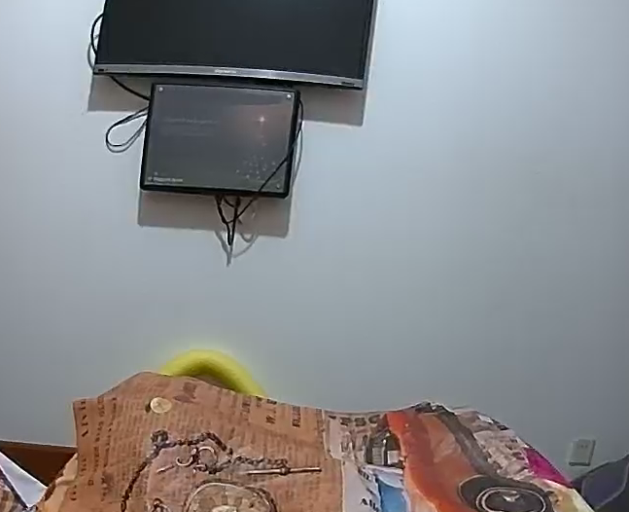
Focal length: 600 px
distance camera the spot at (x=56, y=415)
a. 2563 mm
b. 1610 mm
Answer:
b. 1610 mm
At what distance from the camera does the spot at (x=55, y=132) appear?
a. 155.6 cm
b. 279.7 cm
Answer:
a. 155.6 cm
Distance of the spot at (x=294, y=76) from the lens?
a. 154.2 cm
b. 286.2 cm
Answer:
a. 154.2 cm
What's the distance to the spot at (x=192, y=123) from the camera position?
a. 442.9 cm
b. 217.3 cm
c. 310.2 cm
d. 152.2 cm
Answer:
d. 152.2 cm
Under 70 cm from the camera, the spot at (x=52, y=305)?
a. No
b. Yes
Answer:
a. No
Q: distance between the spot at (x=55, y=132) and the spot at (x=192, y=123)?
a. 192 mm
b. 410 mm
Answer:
b. 410 mm
